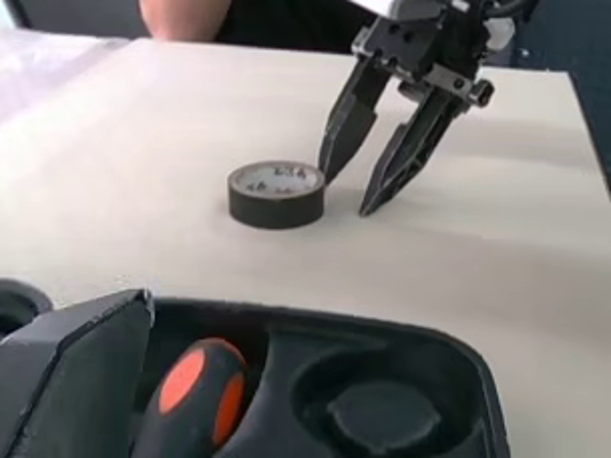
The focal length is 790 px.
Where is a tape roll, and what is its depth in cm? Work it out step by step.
Pixel: (276, 195)
Edge pixels: (230, 195), (324, 195)
Span in pixels = 324 - 230 = 94 px
Physical span ≈ 4.9 cm
Depth = focal length · physical span / span in pixels = 790 · 4.9 / 94 = 41.2 cm
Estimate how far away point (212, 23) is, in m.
0.87
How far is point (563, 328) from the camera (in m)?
0.33
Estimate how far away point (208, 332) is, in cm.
27.9
